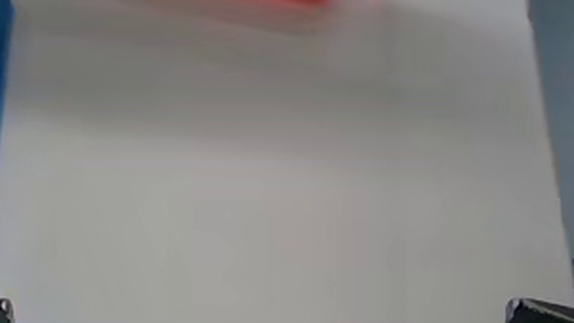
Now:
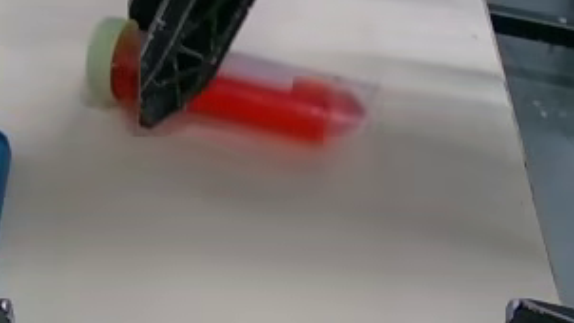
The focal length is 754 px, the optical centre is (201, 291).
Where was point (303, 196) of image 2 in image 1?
[304, 52]
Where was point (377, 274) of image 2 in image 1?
[374, 128]
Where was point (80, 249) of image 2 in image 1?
[87, 107]
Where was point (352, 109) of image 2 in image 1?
out of view
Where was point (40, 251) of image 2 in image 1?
[48, 109]
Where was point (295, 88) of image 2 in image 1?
out of view
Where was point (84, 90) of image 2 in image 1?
out of view
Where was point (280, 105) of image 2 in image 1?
out of view
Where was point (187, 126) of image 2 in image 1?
out of view
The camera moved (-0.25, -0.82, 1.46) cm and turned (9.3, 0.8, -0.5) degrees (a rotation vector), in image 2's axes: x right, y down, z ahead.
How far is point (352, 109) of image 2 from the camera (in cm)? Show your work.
Match in image 1: out of view, so can't triangulate
Depth by eye ≈ 29.5 cm
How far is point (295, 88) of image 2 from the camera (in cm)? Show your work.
Match in image 1: out of view, so can't triangulate
Depth by eye ≈ 29.3 cm
